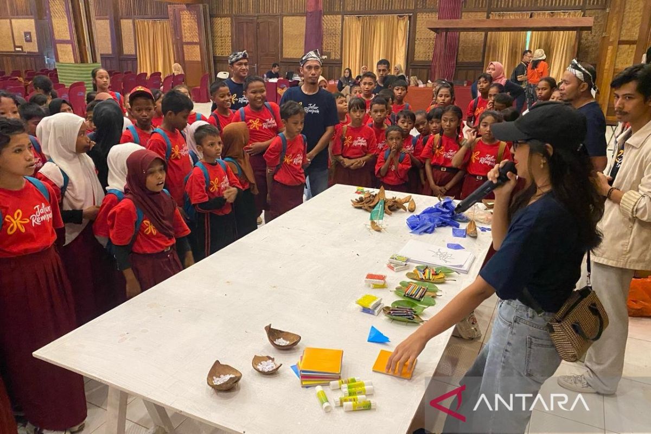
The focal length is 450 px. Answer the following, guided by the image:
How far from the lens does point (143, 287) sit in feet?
7.65

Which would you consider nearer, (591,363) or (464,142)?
(591,363)

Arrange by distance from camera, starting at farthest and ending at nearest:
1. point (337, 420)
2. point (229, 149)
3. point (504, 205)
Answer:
point (229, 149) → point (504, 205) → point (337, 420)

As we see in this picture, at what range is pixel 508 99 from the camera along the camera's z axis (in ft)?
14.5

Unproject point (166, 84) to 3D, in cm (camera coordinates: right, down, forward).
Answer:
(-386, -322, 1093)

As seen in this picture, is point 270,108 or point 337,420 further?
point 270,108

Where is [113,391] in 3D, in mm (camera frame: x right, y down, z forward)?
(-724, 598, 1534)

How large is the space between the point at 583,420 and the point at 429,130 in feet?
8.89

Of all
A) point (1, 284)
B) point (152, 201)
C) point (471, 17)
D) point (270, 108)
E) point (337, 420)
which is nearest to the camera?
point (337, 420)

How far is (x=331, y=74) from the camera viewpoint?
13492mm

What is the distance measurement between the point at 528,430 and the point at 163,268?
76.6 inches

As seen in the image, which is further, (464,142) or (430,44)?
(430,44)

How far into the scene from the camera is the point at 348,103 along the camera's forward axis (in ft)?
14.3

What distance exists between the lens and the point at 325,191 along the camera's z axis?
3.28 meters

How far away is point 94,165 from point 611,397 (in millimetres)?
3013

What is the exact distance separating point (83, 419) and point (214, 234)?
1235 mm

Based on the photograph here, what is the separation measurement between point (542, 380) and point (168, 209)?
184 cm

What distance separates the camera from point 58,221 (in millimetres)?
2035

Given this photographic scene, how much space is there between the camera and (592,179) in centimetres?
130

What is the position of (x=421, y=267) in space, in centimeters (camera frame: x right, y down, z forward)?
(43, 23, 202)

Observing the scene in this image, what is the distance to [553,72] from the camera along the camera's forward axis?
10633mm

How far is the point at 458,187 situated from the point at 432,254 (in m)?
1.65

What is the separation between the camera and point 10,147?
1.79m
